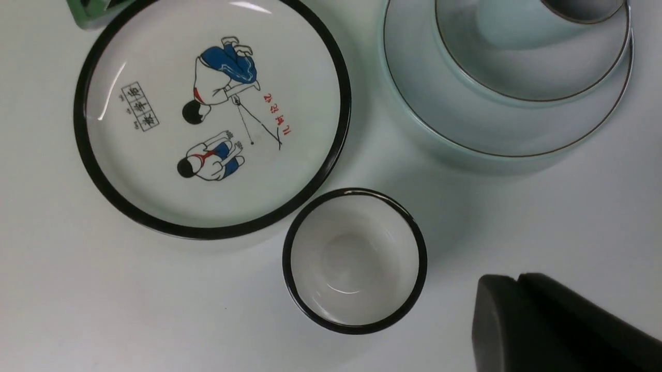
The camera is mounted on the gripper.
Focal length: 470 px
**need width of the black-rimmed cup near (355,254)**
Approx. 76mm

